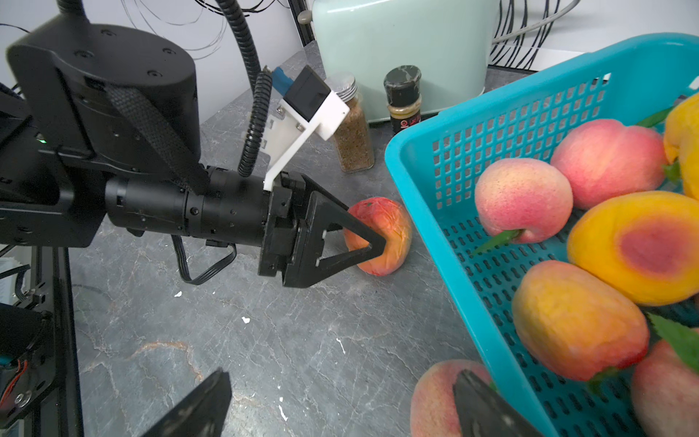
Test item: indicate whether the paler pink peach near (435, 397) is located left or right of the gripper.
right
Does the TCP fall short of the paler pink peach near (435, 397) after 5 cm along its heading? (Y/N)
N
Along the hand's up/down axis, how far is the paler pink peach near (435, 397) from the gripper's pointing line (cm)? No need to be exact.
down by 7 cm
